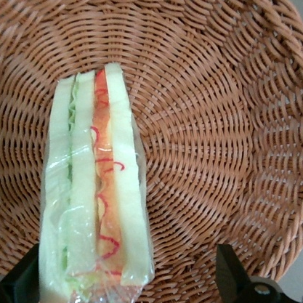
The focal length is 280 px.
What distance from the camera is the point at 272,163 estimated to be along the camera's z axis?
208 mm

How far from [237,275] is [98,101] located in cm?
12.5

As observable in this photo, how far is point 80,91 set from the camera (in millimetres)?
189

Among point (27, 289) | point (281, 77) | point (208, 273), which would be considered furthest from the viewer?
point (208, 273)

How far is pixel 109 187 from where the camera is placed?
0.482ft

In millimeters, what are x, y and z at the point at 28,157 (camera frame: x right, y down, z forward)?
(-98, 5, 227)

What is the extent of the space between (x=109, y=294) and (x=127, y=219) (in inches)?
1.40

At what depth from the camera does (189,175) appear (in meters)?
0.224

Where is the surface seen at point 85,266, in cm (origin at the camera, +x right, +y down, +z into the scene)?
(-3.1, 5.3, 12.9)

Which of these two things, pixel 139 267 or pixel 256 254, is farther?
pixel 256 254

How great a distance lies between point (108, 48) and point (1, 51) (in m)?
0.080

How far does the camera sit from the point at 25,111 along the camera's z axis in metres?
0.222

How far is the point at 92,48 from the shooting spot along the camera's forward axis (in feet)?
0.707

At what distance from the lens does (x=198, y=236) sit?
0.768 ft

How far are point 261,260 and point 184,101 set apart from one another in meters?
0.129

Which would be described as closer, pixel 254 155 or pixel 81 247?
pixel 81 247

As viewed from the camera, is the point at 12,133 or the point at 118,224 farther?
the point at 12,133

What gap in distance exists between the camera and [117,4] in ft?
0.703

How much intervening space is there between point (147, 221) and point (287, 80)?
129 mm

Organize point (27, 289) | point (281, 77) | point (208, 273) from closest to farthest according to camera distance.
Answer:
point (27, 289), point (281, 77), point (208, 273)

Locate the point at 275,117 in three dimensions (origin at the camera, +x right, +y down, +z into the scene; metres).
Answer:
(0.090, -0.025, 0.204)

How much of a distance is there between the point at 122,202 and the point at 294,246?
0.127m

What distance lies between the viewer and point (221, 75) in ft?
0.707
